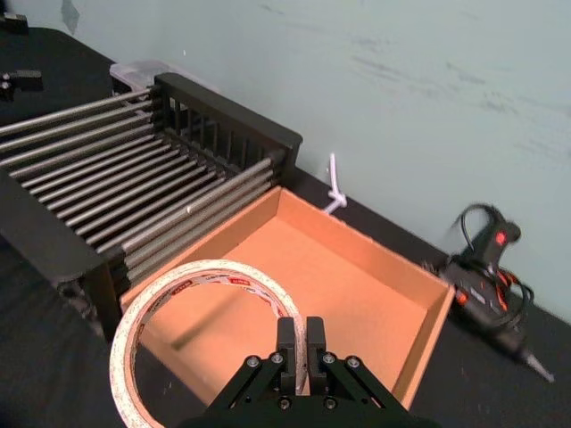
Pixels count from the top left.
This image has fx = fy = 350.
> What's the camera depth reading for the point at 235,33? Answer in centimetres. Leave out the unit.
46.9
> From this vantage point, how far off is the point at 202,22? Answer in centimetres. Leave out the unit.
49.9
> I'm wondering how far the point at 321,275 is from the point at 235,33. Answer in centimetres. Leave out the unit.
34.4
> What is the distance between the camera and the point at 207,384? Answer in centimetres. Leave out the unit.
25.3
